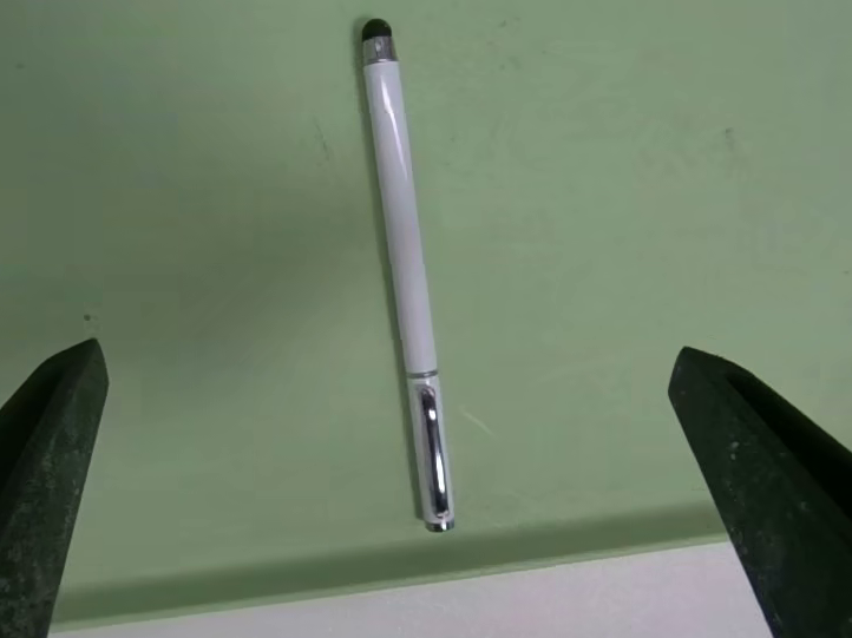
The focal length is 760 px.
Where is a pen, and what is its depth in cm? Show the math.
Position in the image: (410, 281)
Edge pixels: (374, 19), (440, 531)
Size in the image = √((440 - 374)² + (531 - 19)²) = 516 px
True size ≈ 13.9 cm
Depth = focal length · true size / size in the image = 760 · 13.9 / 516 = 20.5 cm
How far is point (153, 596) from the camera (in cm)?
22.6
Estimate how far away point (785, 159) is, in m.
0.211
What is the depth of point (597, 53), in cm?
20.1
